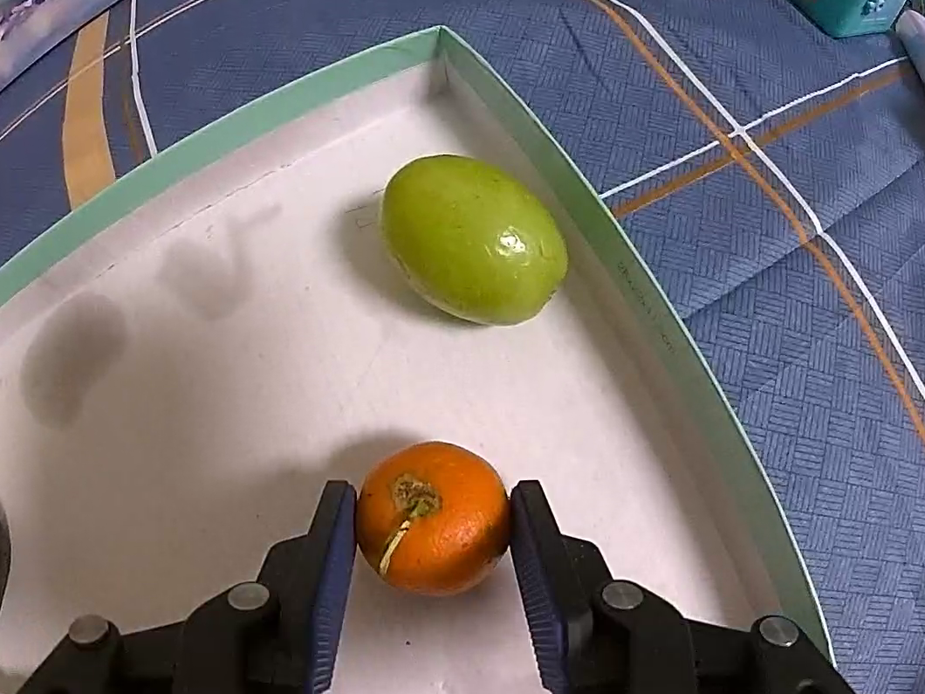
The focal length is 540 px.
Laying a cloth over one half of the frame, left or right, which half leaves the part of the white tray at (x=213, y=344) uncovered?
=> right
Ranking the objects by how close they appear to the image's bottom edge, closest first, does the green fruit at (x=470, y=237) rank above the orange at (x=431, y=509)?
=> no
